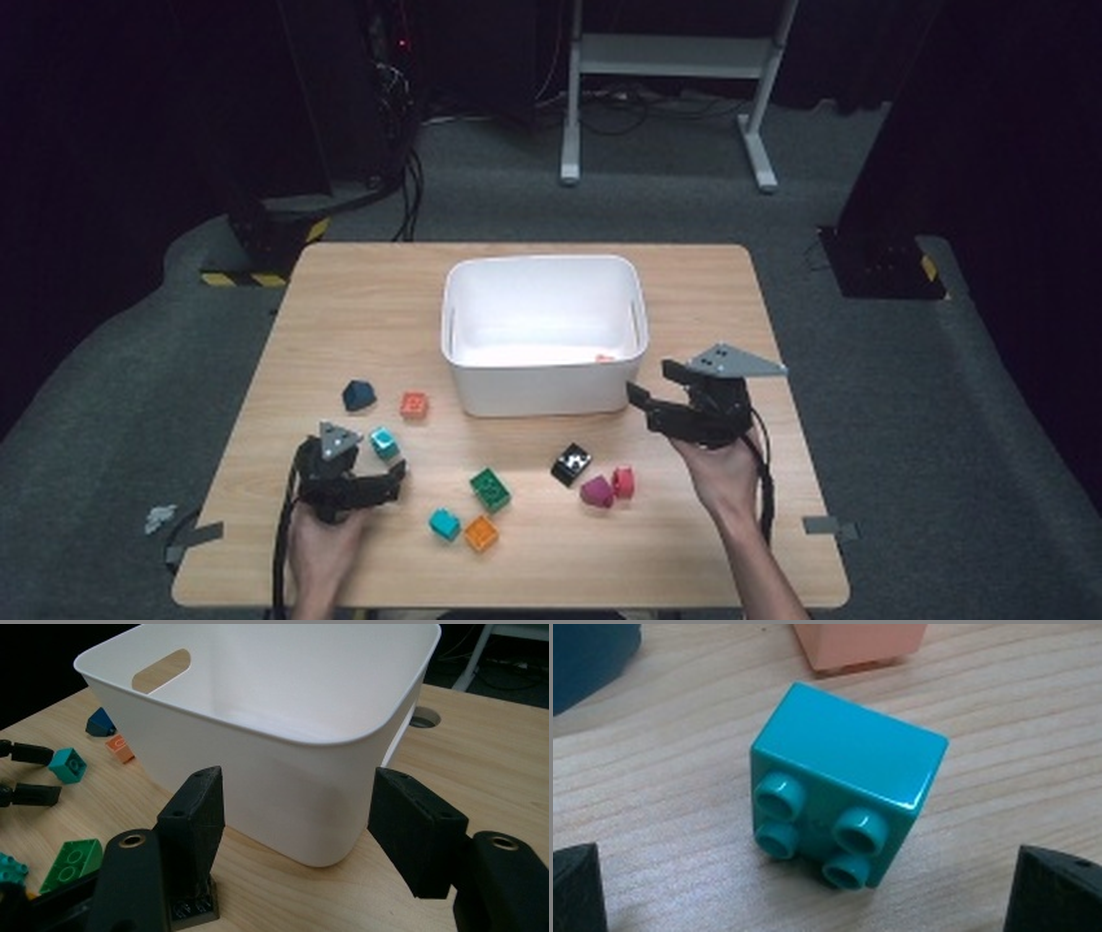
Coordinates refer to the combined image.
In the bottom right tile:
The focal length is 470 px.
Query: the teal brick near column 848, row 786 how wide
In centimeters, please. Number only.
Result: 3.1
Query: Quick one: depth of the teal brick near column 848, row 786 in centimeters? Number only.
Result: 8.1
